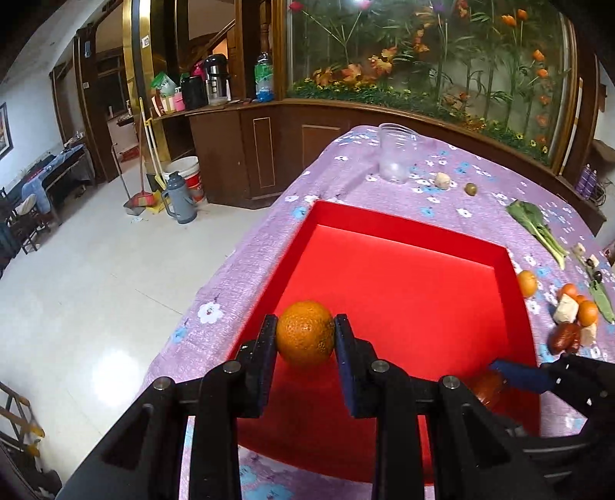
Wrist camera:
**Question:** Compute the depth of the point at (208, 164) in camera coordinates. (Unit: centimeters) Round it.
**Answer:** Around 144 centimeters.

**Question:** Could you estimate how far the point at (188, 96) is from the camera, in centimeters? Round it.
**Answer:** 110 centimeters from the camera.

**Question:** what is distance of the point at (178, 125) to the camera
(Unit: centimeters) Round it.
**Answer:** It's roughly 151 centimeters from the lens.

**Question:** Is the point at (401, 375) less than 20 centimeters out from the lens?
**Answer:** Yes.

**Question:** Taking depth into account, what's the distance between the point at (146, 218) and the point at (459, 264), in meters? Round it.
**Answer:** That's roughly 2.05 meters.

